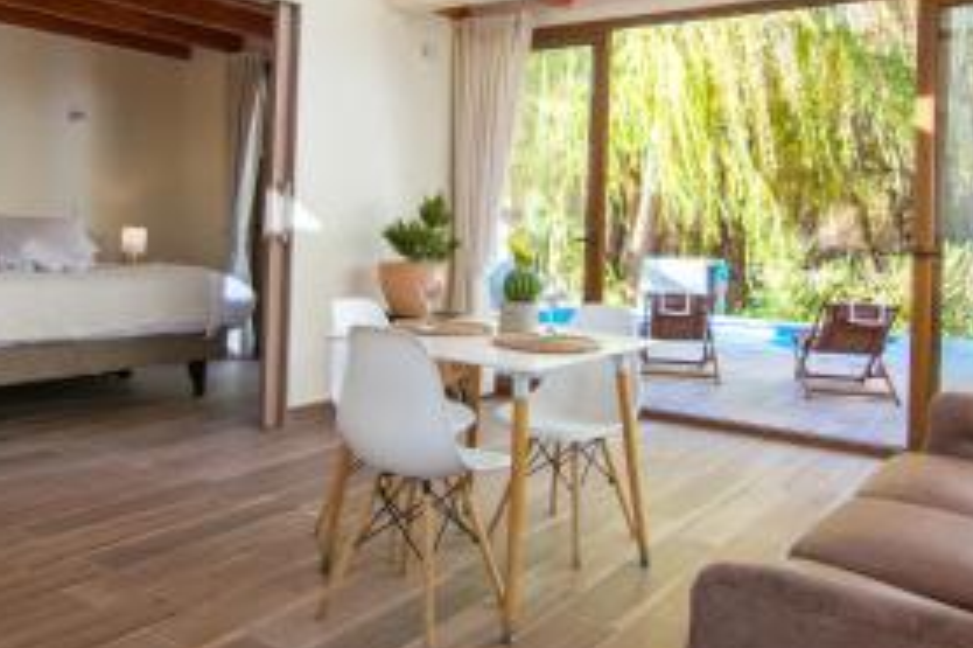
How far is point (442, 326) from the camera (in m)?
3.273
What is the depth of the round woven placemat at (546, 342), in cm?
294.7
